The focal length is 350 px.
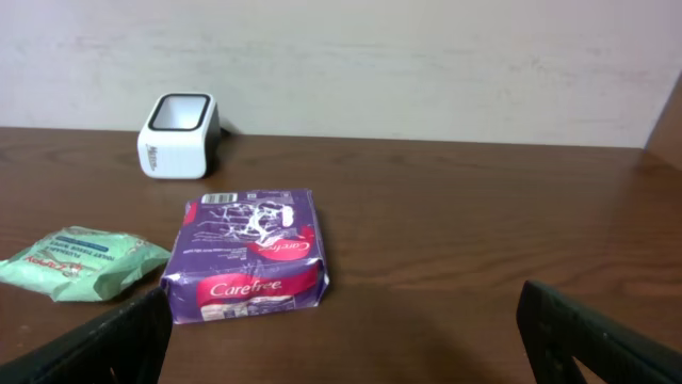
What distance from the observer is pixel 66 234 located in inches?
12.63

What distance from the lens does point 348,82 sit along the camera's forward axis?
0.557 metres

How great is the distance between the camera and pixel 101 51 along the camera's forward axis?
1.754 ft

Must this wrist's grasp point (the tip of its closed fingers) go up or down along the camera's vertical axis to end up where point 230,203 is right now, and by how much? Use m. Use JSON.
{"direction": "up", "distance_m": 0.023}

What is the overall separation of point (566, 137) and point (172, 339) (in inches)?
26.11

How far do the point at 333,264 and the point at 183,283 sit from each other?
14.0 centimetres

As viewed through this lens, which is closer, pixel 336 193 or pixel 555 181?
pixel 336 193

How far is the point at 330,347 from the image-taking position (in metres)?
0.264

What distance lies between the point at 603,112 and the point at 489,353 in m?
0.528

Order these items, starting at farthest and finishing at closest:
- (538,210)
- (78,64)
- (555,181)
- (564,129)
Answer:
(564,129) > (78,64) > (555,181) > (538,210)

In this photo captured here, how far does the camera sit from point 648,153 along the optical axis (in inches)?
23.43

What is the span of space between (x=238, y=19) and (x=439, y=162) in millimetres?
372

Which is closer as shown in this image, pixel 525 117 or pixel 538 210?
pixel 538 210

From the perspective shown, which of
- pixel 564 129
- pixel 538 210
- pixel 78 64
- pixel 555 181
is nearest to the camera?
pixel 538 210

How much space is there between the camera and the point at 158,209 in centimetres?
41.0

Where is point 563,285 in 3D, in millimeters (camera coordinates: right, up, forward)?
(213, -89, 324)

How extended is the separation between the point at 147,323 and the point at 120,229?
0.349 meters

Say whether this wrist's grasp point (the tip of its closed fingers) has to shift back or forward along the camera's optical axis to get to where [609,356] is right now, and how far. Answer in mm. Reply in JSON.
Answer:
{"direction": "back", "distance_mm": 32}

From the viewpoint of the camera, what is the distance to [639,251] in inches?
14.59

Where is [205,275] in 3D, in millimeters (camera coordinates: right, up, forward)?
(-98, -63, 254)

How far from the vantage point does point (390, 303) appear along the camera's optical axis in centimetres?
30.1

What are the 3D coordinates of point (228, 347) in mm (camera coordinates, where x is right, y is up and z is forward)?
(-83, -119, 261)

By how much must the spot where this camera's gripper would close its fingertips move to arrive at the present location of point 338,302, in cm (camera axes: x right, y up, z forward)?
(0.1, -6.2, 20.6)

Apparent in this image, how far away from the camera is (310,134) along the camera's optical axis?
0.606 meters

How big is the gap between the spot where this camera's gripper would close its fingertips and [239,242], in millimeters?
203

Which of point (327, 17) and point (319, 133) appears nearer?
point (327, 17)

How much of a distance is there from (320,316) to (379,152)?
1.097 ft
